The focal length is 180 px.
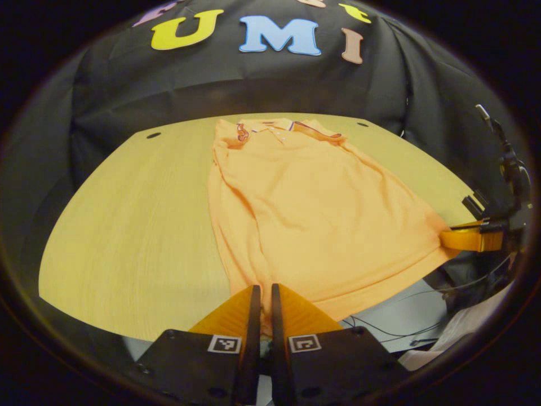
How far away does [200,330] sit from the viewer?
0.228 feet

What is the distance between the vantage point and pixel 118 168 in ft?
1.127

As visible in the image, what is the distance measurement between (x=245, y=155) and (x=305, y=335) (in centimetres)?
35.8

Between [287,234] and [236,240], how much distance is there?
0.059 meters

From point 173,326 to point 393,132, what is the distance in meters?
1.278

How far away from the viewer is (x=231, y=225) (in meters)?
0.214

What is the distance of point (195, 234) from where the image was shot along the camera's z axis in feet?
0.668

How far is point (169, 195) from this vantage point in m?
0.259

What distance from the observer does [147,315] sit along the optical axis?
0.113 m

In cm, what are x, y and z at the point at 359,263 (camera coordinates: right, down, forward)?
(10.0, 7.6, 17.5)

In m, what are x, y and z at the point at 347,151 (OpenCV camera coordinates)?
(0.189, -0.142, 0.398)

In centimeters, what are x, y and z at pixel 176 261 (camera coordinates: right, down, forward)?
(-10.5, 7.4, 17.1)

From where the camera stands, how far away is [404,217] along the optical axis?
0.740 ft

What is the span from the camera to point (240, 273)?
165mm

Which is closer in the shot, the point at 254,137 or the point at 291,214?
the point at 291,214

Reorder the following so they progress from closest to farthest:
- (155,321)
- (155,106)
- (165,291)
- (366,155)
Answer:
(155,321) → (165,291) → (366,155) → (155,106)

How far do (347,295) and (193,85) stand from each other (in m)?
0.889

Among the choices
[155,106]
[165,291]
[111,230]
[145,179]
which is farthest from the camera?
[155,106]

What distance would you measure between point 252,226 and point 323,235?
87 millimetres

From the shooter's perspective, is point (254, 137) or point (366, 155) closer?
point (366, 155)

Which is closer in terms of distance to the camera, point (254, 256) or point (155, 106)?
point (254, 256)

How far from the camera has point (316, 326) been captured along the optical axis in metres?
0.077

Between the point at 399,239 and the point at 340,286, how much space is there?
12.1cm
